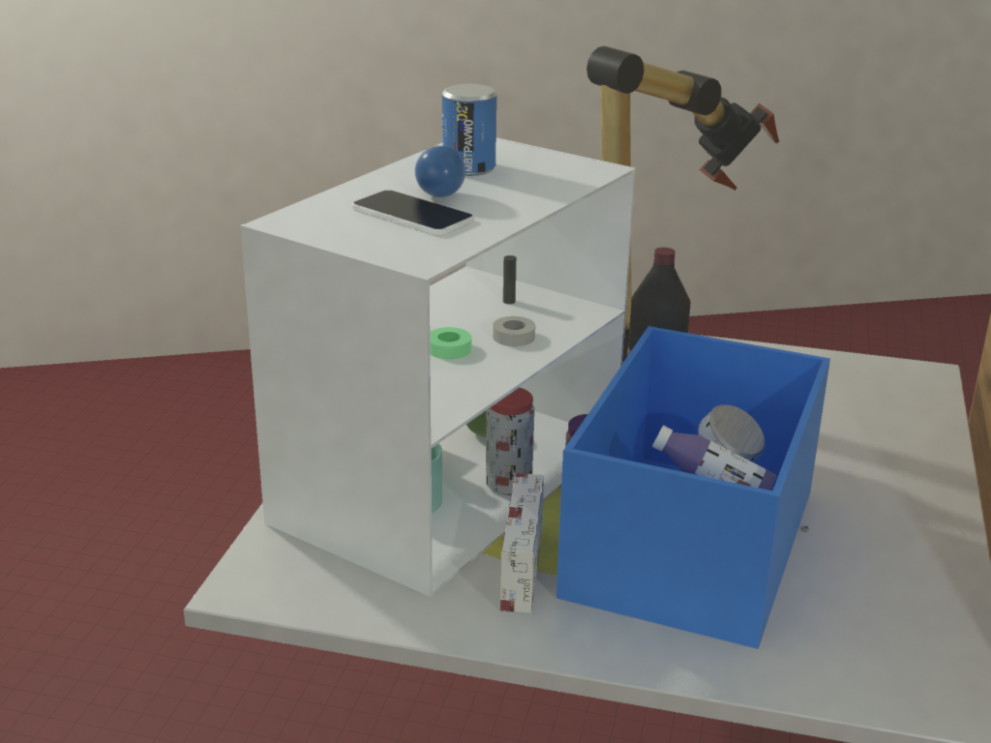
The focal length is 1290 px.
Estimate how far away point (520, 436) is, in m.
1.814
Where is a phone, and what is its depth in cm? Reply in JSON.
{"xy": [413, 212], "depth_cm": 162.3}
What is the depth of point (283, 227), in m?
1.591
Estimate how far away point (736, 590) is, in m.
1.550
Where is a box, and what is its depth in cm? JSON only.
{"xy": [522, 544], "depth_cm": 160.2}
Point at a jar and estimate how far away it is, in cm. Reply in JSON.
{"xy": [509, 440], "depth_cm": 181.4}
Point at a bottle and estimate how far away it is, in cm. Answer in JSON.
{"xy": [711, 460], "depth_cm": 159.5}
